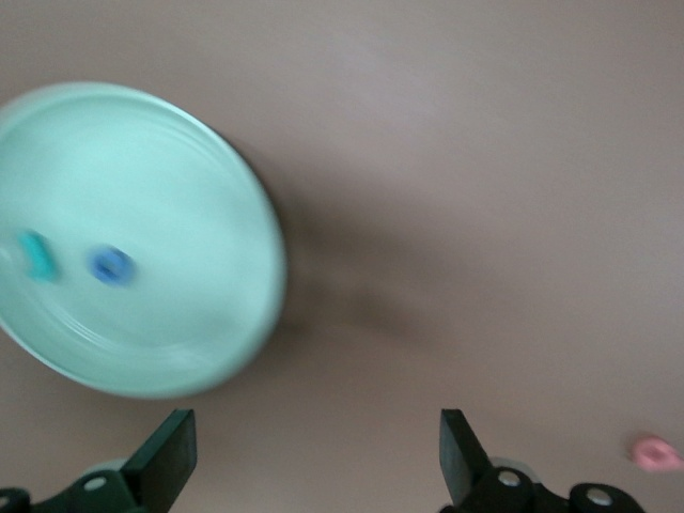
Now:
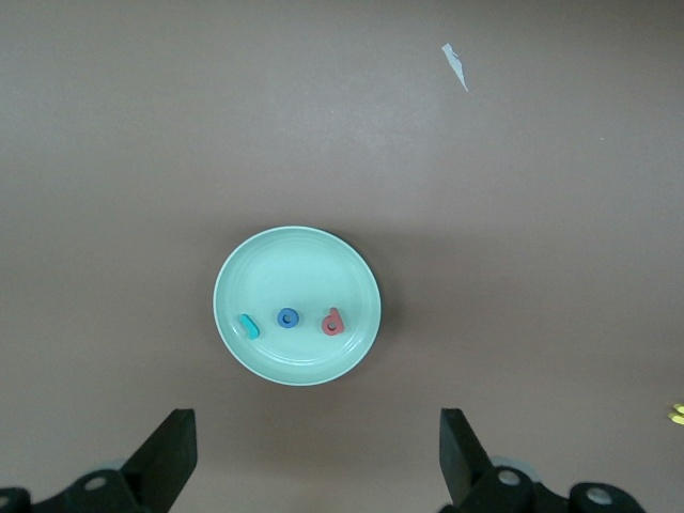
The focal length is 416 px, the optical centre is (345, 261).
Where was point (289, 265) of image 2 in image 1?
[139, 175]
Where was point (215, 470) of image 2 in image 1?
out of view
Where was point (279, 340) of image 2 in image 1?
[87, 298]
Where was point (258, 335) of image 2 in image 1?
[49, 276]
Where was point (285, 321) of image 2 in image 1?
[107, 270]
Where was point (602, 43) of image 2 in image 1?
out of view
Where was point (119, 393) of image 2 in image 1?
out of view
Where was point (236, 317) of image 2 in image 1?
[15, 232]
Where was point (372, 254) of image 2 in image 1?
[293, 212]
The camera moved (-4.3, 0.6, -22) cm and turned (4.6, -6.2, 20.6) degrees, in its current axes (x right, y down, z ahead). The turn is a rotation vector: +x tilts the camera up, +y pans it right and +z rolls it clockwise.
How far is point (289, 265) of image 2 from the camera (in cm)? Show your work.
In image 1: (139, 175)
Lens distortion: small
With the camera's turn undone = (139, 175) rotated by (-4.6, 6.2, -20.6) degrees = (183, 278)
Shift in x = 183 - 289 = -106 px
Pixels from centre = 183 - 345 = -162 px
Depth = (focal length * move right - pixels from centre * move ahead) / shift = (416 * (-4.3) - (-162) * (-22)) / (-106) = (-1788.8 - 3564) / (-106) = -5352.8 / (-106) = 50.5 cm
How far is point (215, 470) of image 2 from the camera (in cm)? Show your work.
In image 1: out of view, so can't triangulate
Estimated depth: about 57.2 cm
